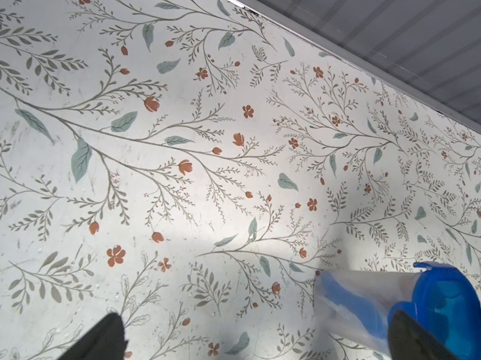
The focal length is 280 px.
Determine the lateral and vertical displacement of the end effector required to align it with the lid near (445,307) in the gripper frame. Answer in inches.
Right: 6.2 inches; down: 4.3 inches.
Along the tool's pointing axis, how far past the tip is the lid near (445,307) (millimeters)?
92 millimeters.
